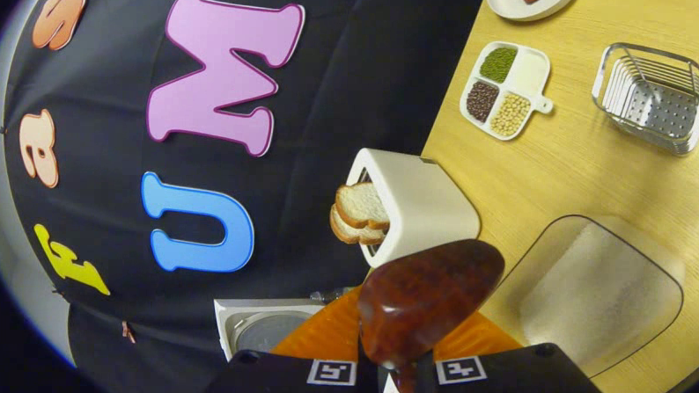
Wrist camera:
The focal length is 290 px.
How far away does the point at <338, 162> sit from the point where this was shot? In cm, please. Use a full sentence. In camera coordinates, the point at <338, 162> has a depth of 65.8cm.
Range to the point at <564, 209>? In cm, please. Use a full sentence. Seen from the camera, the point at <564, 209> lies at a depth of 26.8cm.
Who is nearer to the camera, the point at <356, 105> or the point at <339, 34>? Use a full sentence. The point at <356, 105> and the point at <339, 34> differ in depth, and the closer of them is the point at <339, 34>.
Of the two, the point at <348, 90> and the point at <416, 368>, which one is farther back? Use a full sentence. Checking the point at <348, 90> against the point at <416, 368>, the farther from the camera turns out to be the point at <348, 90>.
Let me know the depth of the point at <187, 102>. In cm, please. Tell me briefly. The point at <187, 102> appears at a camera distance of 50.9cm.
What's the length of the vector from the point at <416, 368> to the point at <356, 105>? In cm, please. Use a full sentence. The distance from the point at <416, 368> to the point at <356, 105> is 59.6cm.
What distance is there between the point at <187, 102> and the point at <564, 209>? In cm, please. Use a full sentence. Between the point at <187, 102> and the point at <564, 209>, the distance is 70.4cm.
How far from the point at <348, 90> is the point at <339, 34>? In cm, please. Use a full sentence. The point at <339, 34> and the point at <348, 90> sit about 14.3cm from each other.
